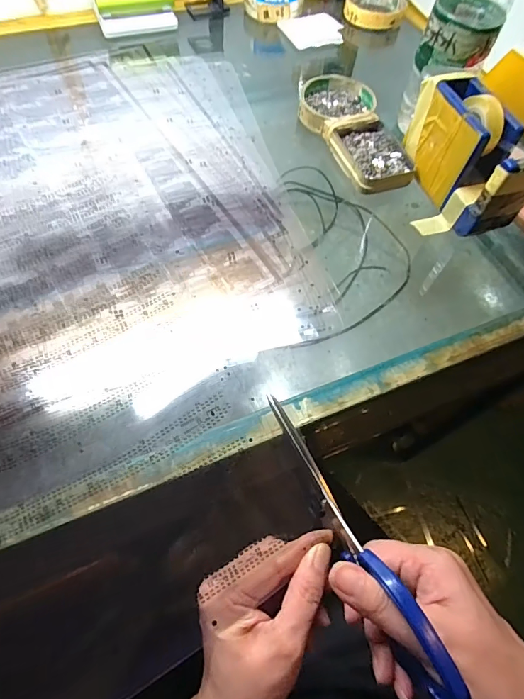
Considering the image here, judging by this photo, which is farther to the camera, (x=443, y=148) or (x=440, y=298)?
(x=440, y=298)

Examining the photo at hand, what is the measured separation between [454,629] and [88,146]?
492 millimetres

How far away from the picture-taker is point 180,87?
19.21 inches

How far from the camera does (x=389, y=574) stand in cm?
21.6

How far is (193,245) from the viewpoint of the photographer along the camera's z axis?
367mm

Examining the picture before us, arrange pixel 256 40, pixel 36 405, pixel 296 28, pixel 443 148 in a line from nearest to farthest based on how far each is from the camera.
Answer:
pixel 36 405
pixel 443 148
pixel 296 28
pixel 256 40

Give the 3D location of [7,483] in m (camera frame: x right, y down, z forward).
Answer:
(-0.165, 0.087, 0.264)

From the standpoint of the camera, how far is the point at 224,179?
41.3 cm

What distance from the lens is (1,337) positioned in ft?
1.02

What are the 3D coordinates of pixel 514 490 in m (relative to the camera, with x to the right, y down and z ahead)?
(0.622, 0.347, 1.024)

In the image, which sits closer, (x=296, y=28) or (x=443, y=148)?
(x=443, y=148)

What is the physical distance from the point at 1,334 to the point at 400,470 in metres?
1.03

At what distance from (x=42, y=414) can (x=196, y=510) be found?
9.59 inches

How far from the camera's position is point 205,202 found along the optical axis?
15.55 inches

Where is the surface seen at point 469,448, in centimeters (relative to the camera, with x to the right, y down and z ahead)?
(53.8, 25.7, 107.9)

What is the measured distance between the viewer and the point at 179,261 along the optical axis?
35.7 centimetres

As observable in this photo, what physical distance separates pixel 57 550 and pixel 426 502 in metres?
0.95

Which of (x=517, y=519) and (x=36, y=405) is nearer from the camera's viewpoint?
(x=36, y=405)

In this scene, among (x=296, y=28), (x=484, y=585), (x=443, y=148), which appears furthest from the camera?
(x=484, y=585)

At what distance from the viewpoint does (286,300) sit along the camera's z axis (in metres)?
0.35

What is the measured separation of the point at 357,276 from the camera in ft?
1.93

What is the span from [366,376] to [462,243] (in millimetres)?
405

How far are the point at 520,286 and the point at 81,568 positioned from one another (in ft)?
2.15
